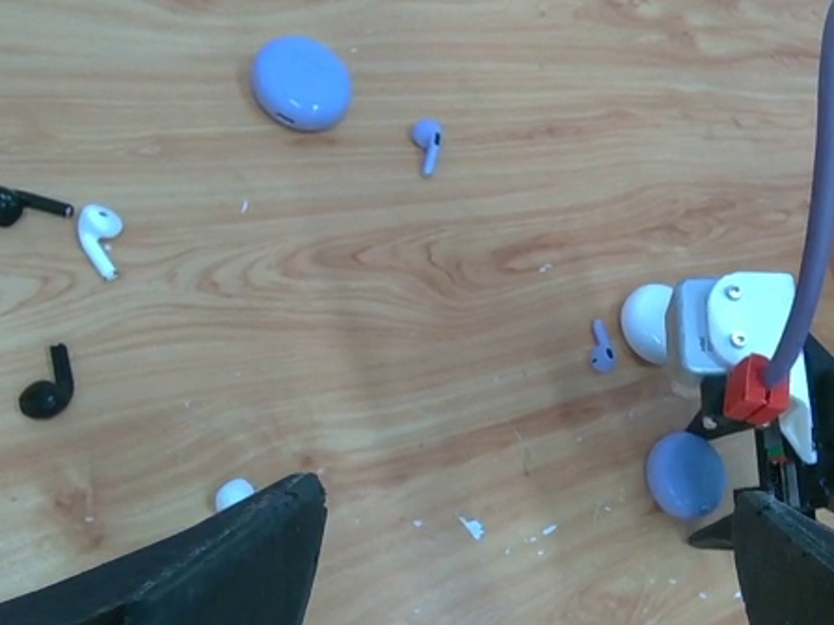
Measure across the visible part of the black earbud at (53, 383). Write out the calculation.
Physical size ≈ 2.6 cm
Endpoints: (32, 417), (68, 361)
Size in pixels = √((68 − 32)² + (417 − 361)²) = 67 px
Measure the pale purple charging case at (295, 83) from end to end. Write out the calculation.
Physical size ≈ 4.7 cm
Endpoints: (254, 83), (349, 83)
Size in pixels = 349 − 254 = 95 px
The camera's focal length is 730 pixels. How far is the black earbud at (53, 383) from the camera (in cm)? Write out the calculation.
Distance = focal length × physical size ÷ size in pixels = 730 × 2.6 ÷ 67 = 28.3 cm
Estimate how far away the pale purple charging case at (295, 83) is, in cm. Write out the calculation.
Distance = focal length × physical size ÷ size in pixels = 730 × 4.7 ÷ 95 = 36.1 cm
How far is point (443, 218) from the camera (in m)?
0.402
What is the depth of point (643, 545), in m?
0.396
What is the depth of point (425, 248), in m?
0.391
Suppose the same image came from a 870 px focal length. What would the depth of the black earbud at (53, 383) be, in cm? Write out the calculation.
Distance = focal length × physical size ÷ size in pixels = 870 × 2.6 ÷ 67 = 33.8 cm
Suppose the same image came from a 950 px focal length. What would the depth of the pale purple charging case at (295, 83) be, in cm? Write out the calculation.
Distance = focal length × physical size ÷ size in pixels = 950 × 4.7 ÷ 95 = 47.0 cm
